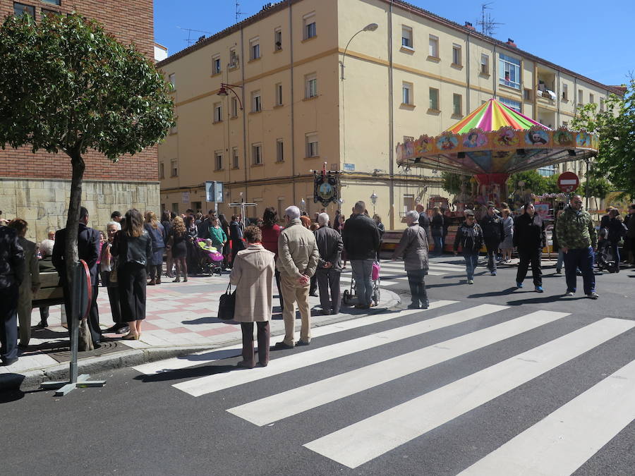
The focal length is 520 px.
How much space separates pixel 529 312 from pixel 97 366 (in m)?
6.31

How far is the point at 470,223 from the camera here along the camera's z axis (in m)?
11.8

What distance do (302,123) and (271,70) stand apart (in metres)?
4.19

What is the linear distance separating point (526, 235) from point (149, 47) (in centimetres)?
1203

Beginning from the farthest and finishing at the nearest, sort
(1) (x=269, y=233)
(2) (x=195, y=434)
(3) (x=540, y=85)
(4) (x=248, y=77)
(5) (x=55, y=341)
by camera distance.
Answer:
(3) (x=540, y=85)
(4) (x=248, y=77)
(1) (x=269, y=233)
(5) (x=55, y=341)
(2) (x=195, y=434)

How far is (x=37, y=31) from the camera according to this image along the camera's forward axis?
5230 millimetres

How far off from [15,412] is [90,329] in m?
1.86

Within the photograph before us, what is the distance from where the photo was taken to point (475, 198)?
2434 cm

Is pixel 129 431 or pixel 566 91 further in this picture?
pixel 566 91

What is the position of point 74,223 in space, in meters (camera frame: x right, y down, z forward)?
(-2.74, -0.16, 5.89)

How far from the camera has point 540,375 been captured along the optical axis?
5.11 meters

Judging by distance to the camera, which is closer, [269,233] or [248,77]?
[269,233]

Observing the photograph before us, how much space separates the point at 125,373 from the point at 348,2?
25.5m

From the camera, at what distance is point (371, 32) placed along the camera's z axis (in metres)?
27.7

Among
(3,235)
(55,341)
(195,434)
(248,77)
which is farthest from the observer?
(248,77)

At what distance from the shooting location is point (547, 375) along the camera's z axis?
5.11 m

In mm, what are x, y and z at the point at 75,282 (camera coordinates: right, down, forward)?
(-2340, 430, 5051)

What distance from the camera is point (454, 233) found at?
1998 cm

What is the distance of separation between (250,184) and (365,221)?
24.2 meters

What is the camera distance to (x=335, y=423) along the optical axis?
158 inches

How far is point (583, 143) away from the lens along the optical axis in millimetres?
20797

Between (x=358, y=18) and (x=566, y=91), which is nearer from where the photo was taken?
(x=358, y=18)

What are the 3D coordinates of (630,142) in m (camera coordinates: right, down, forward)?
(14.61, -4.45, 24.36)
